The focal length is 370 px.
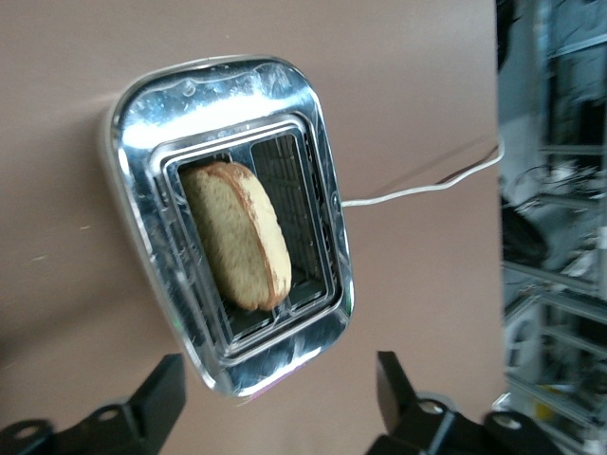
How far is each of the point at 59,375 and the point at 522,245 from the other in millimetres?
1686

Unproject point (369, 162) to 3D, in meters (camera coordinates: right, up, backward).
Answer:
(0.095, 0.099, -0.547)

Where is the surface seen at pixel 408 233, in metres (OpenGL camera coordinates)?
(0.174, -0.008, -0.622)

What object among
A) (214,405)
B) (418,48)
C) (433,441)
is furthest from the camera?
(418,48)

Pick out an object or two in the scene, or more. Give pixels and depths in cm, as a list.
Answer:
- toaster [156, 275]: 23.9 cm
- bread [237, 231]: 23.8 cm

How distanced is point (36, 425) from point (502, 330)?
946mm

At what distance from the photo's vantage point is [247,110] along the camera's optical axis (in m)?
0.25

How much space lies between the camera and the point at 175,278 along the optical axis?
245 millimetres

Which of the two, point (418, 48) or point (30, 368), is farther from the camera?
point (418, 48)

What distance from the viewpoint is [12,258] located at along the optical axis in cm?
33.9

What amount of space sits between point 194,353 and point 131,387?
0.22 meters

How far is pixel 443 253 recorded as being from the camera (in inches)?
26.95

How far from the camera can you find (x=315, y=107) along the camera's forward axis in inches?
10.75

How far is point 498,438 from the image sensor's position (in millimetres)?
92

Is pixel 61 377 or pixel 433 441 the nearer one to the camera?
pixel 433 441

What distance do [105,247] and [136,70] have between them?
18.3cm

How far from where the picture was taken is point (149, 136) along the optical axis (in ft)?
0.71

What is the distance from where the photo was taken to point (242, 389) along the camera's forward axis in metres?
0.29
